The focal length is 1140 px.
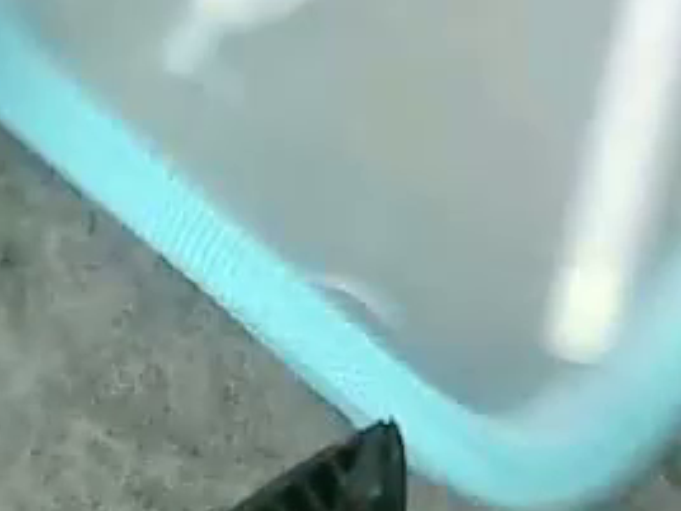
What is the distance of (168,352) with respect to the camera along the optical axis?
0.648 ft

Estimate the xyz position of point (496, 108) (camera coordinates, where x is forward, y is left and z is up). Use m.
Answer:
(0.194, -0.026, 0.025)

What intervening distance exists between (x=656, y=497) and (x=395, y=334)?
0.180ft

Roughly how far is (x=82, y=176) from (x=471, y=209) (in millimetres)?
64

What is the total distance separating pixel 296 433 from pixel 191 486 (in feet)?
0.063

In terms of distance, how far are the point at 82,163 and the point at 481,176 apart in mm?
65

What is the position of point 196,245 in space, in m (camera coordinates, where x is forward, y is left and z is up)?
(0.194, 0.023, 0.002)

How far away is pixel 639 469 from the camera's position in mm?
196

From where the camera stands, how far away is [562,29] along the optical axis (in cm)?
19.3

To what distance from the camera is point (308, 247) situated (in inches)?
7.73

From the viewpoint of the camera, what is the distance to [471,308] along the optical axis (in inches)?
7.72

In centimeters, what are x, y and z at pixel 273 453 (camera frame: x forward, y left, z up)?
(19.8, 1.1, -3.4)

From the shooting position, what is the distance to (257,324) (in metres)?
0.194

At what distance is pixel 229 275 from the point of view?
0.635 ft

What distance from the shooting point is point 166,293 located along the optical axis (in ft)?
0.647

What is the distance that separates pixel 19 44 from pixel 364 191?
0.195 feet

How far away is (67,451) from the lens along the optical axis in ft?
0.652

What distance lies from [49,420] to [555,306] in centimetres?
8.6
